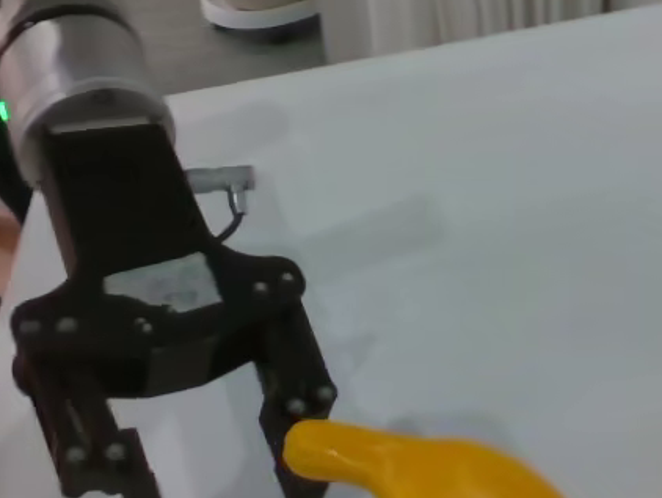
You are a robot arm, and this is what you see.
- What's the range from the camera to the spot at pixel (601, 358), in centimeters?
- 42.0 centimeters.
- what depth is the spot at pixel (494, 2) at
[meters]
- 1.500 meters.
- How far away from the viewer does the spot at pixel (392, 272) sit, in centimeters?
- 49.1 centimeters.
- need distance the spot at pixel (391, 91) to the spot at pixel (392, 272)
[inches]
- 7.7 inches.
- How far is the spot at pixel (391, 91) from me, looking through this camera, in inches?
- 25.4 inches.
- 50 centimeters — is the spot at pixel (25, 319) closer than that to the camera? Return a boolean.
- True
